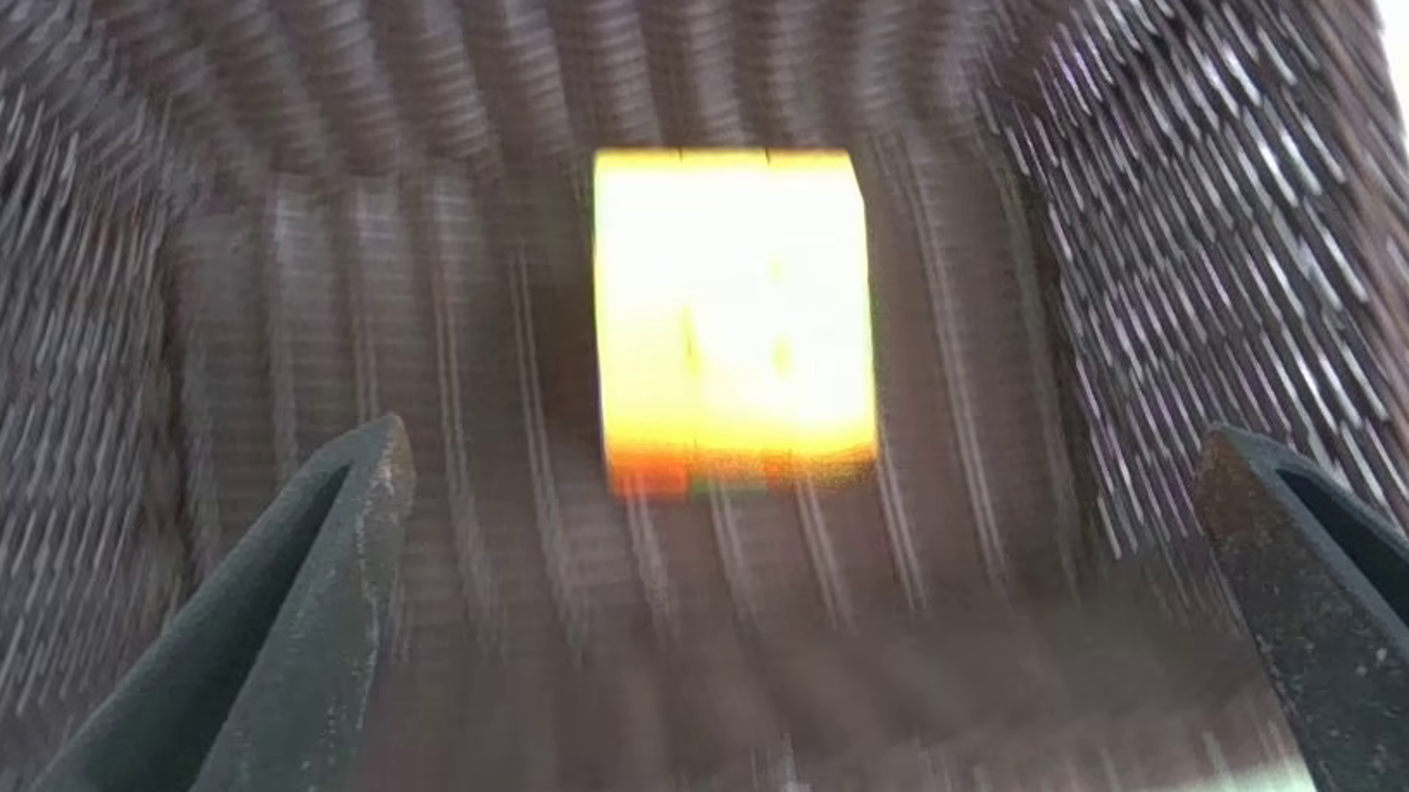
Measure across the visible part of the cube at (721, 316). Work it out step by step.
Physical size ~ 6.0 cm
Edge pixels: (596, 324), (871, 308)
Apparent size = sqrt((871 - 596)**2 + (324 - 308)**2) = 275 px
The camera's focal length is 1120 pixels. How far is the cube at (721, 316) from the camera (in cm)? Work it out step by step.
Depth = focal length * physical size / apparent size = 1120 * 6.0 / 275 = 24.4 cm
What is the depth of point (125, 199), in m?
0.281
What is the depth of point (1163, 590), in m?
0.272
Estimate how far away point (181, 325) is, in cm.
28.7
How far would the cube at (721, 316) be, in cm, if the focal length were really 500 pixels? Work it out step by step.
Depth = focal length * physical size / apparent size = 500 * 6.0 / 275 = 10.9 cm
